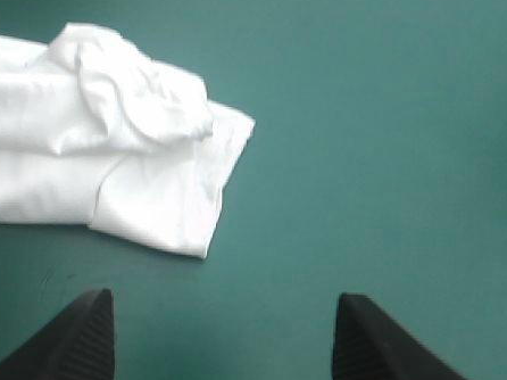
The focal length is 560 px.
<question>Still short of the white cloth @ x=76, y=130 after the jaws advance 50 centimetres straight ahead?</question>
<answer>No</answer>
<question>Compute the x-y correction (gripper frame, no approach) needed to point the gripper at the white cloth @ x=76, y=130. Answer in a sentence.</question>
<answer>The gripper should go 10.0 centimetres to the left and 2.9 centimetres down.</answer>
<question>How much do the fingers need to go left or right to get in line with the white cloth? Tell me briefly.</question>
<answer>Estimate: 10.0 centimetres to the left.</answer>
